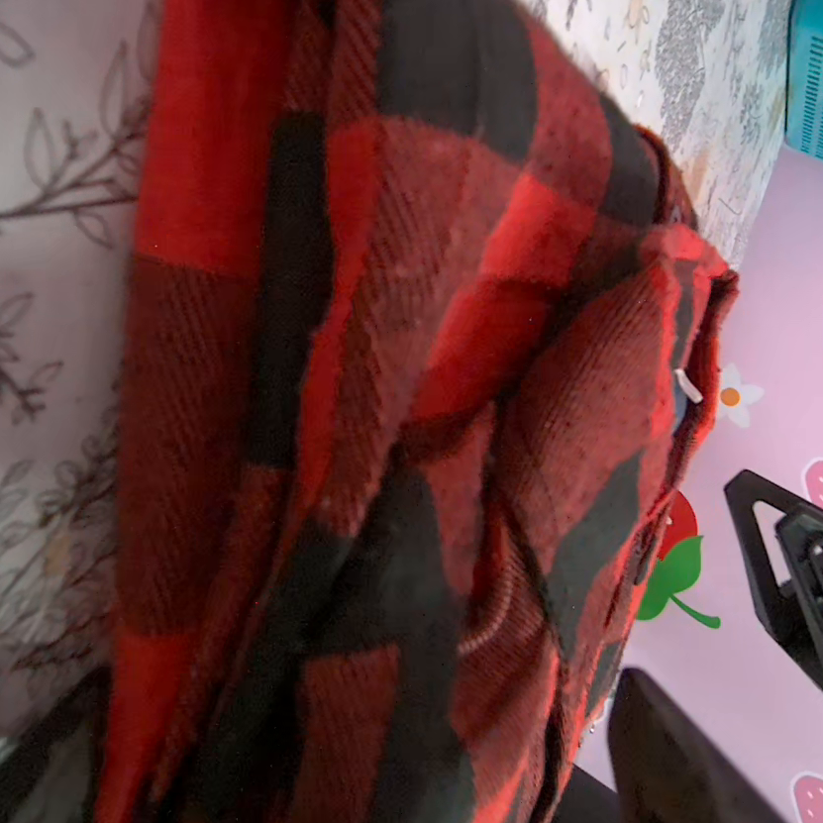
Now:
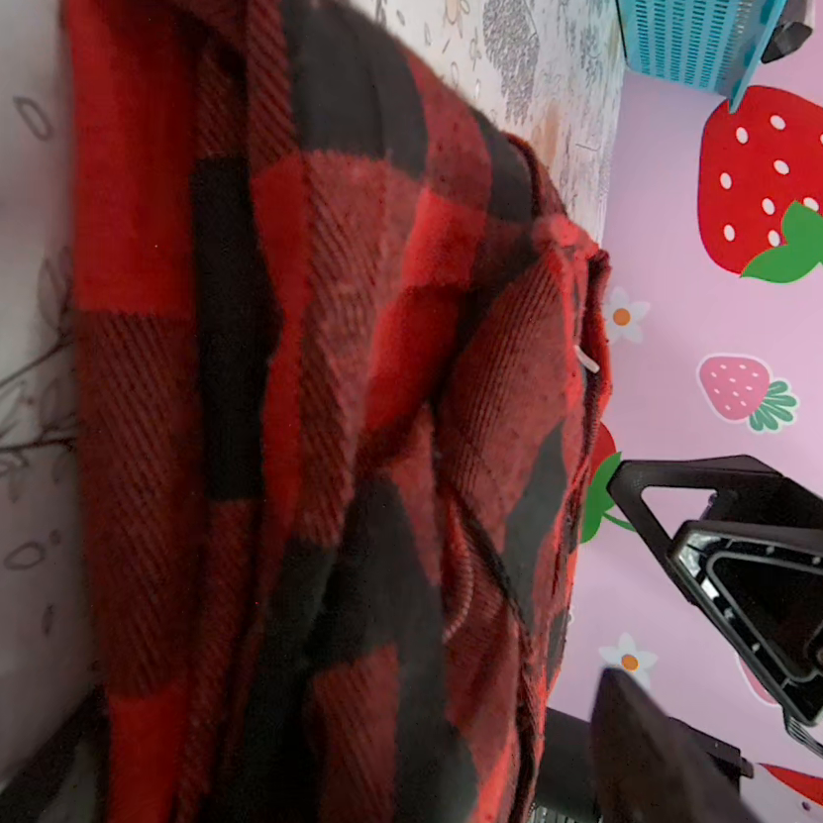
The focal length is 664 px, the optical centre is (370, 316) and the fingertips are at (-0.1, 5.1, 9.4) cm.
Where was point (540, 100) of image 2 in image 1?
[694, 137]
